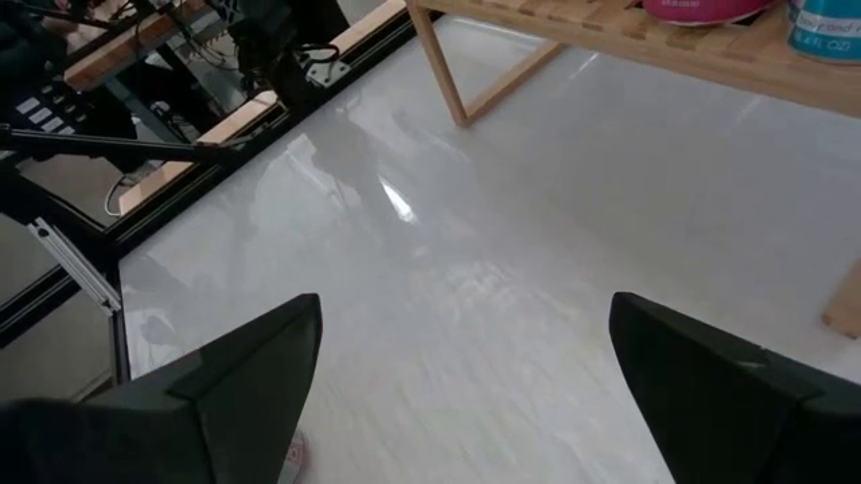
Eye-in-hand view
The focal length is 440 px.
TCP delta to the can at <832, 22> - right by 13.8 centimetres; up by 7.5 centimetres; forward by 8.4 centimetres
